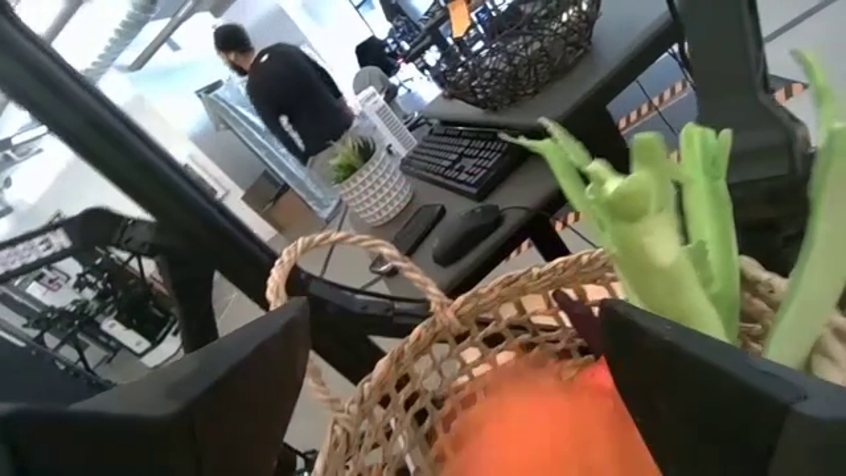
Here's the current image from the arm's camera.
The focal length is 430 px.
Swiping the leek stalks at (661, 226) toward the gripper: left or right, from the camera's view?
left
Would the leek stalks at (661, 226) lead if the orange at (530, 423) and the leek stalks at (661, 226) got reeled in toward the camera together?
yes
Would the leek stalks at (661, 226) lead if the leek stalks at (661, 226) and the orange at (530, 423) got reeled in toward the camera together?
yes
